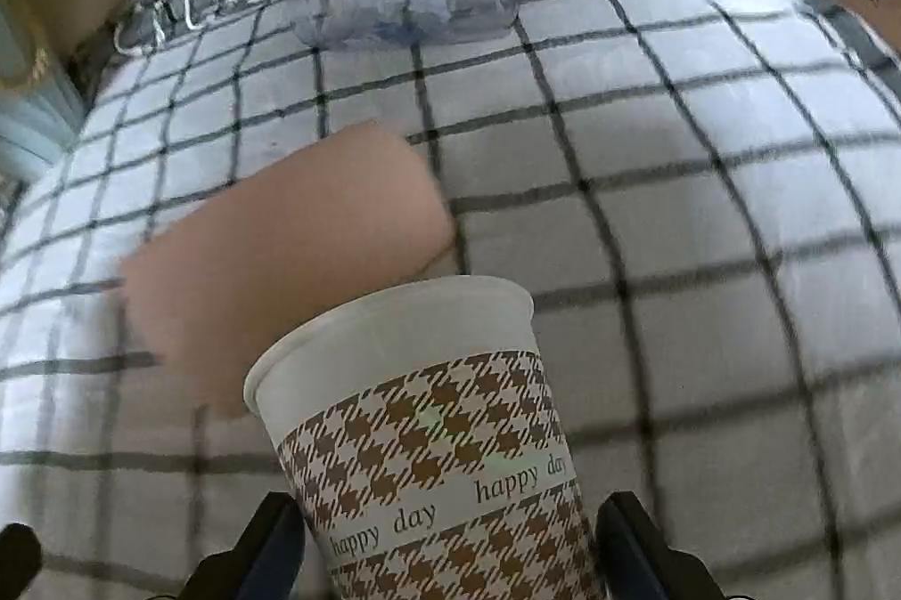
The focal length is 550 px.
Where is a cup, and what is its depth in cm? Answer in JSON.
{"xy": [408, 417], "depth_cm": 9.3}
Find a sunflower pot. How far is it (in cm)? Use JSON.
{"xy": [22, 95], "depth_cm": 29.4}
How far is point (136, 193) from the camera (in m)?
0.297
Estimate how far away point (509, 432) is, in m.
0.096
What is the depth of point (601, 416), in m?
0.177
